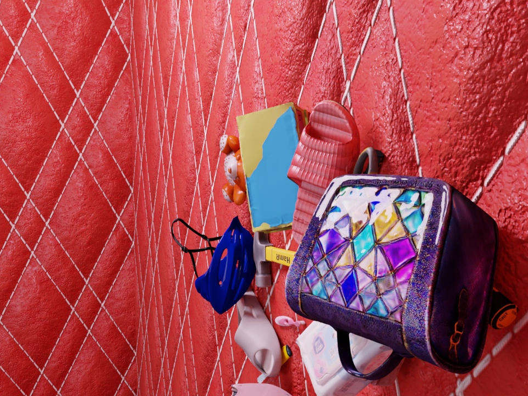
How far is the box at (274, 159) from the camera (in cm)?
92.2
